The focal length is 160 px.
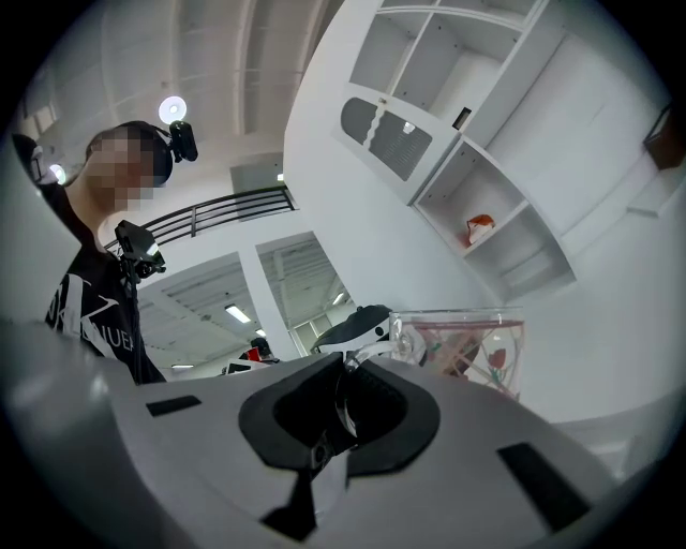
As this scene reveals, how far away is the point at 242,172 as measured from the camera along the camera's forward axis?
2.964 m

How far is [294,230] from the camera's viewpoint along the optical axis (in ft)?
6.791

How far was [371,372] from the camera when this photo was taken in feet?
0.259

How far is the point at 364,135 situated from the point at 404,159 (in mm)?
247

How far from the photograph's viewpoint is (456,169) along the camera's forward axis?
43.6cm

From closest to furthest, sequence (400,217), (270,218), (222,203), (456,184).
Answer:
(456,184) → (400,217) → (270,218) → (222,203)

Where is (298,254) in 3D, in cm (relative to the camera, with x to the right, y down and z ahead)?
(-80.5, -33.3, 277.2)

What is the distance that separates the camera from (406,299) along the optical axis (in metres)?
1.106

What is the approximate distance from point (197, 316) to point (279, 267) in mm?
2174

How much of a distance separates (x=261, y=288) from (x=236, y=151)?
3.645 metres

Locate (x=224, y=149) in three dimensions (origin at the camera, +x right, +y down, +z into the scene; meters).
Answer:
(-2.851, -2.955, 2.757)

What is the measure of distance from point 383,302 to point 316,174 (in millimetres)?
1478

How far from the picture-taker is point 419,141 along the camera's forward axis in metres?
0.413

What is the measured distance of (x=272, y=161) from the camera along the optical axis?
3182mm

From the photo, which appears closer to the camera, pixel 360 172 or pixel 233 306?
pixel 360 172

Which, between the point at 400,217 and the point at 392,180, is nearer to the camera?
the point at 392,180

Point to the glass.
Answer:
(472, 349)

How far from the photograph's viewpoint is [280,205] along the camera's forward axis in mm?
2481
